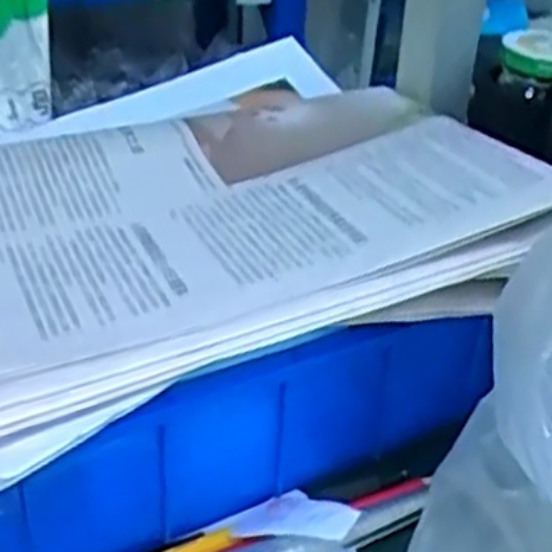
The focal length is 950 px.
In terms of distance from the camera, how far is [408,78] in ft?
1.642

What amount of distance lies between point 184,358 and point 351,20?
1684mm

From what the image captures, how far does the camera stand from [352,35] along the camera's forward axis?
1.948m

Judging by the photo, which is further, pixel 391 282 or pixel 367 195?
pixel 367 195

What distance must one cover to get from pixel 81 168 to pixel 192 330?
145mm

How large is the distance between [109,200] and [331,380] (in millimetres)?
132

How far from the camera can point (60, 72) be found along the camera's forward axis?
2371mm

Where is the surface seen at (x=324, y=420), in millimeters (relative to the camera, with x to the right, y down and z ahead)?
(21, 63, 412)

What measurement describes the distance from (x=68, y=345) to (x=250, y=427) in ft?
0.283

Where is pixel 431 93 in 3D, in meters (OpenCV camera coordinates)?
(0.081, -0.095, 0.498)

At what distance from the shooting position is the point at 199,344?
0.334m

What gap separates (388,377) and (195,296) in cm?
10.0

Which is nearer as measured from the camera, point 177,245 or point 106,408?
point 106,408

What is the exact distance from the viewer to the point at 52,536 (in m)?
0.382

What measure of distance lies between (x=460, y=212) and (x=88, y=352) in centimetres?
15.5

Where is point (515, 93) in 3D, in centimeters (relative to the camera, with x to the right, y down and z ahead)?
(11.9, -9.1, 47.4)

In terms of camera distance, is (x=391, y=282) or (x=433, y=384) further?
(x=433, y=384)

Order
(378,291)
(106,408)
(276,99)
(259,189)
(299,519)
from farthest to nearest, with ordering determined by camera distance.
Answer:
(276,99)
(259,189)
(299,519)
(378,291)
(106,408)

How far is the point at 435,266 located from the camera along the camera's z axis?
36.7cm

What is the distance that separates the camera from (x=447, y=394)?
0.437m

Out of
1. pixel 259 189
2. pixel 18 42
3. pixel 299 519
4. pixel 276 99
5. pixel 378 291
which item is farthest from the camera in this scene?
pixel 18 42

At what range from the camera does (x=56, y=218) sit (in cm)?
43.2

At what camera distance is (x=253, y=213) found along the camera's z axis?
1.372 feet
